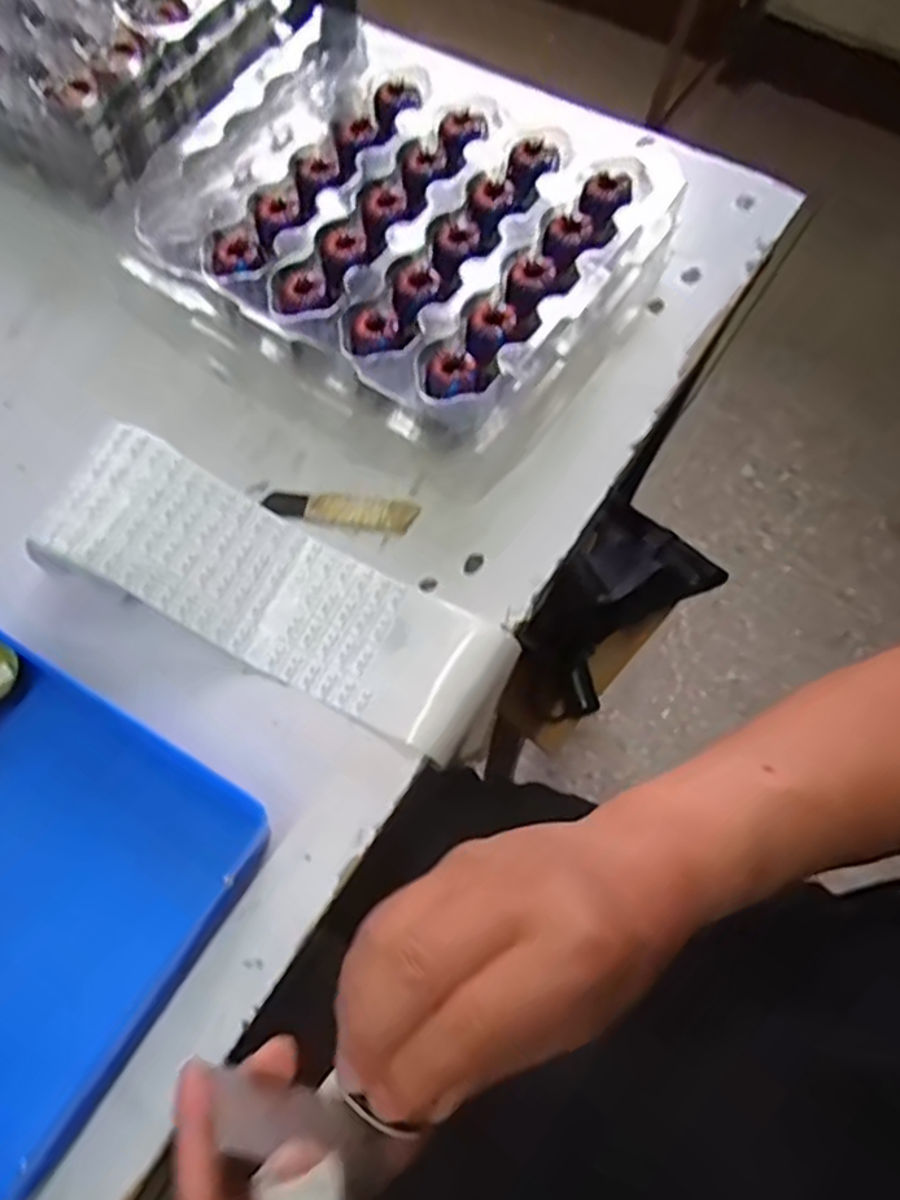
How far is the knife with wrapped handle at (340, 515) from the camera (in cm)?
46.9
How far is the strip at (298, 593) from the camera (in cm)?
43.3
